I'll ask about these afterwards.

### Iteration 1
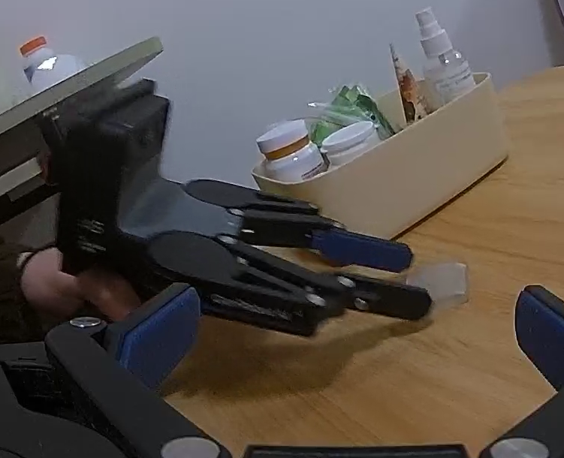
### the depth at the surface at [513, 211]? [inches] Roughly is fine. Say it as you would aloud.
Fourteen inches.

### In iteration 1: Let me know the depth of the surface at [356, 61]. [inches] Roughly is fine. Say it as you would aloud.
Forty-two inches.


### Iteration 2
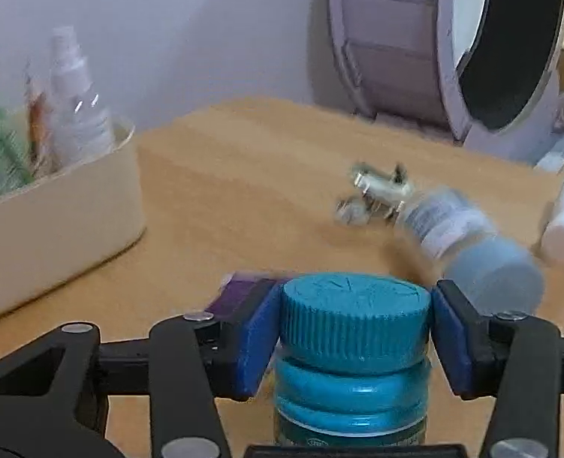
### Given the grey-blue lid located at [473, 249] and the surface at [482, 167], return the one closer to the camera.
The grey-blue lid located at [473, 249].

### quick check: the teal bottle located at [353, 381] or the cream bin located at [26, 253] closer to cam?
The teal bottle.

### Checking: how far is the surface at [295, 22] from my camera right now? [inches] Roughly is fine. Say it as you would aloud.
Forty-nine inches.

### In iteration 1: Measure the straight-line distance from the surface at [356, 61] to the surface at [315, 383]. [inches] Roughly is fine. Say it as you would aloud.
Thirty-five inches.

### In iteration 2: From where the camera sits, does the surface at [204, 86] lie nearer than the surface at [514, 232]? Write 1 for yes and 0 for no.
0


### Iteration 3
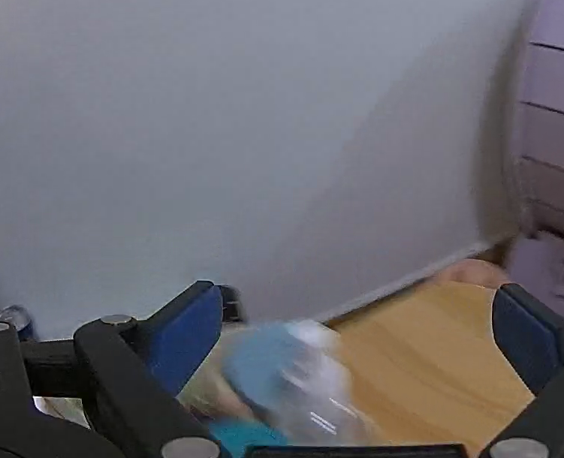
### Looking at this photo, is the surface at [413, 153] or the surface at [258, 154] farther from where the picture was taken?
The surface at [413, 153].

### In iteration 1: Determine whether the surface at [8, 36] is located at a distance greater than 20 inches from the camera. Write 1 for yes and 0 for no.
1

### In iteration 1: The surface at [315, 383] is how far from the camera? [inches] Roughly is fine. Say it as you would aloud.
Twelve inches.

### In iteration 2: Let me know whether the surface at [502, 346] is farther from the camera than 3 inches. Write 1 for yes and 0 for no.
1

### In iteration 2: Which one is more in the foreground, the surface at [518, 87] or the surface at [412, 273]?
The surface at [412, 273].

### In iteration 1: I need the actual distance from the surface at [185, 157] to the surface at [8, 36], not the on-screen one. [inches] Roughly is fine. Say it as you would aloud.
Fifteen inches.

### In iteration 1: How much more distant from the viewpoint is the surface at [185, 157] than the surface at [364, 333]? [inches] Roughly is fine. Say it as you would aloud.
Twenty-six inches.

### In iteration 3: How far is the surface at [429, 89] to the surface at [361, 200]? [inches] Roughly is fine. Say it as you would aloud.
Ten inches.

